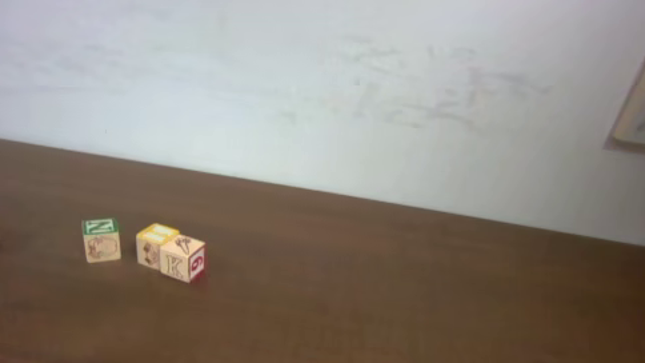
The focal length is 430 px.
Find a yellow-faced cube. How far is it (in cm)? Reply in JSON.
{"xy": [155, 234], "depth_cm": 40.7}
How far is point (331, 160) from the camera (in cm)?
60.9
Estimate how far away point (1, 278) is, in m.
0.37
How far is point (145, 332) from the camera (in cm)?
33.7
